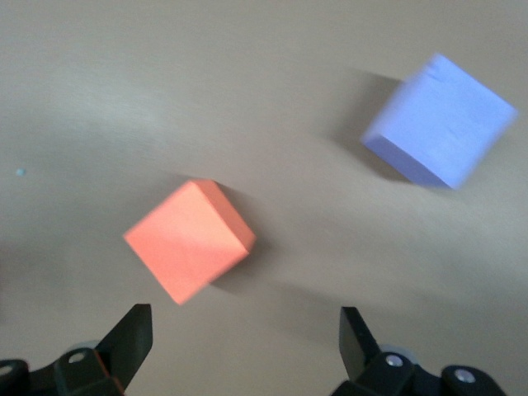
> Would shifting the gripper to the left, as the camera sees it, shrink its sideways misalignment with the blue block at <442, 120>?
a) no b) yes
a
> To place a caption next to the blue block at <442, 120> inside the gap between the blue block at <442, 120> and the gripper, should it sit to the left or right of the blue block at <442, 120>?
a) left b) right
a
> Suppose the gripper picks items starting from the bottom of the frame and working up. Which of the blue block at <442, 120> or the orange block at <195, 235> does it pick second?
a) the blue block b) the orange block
a
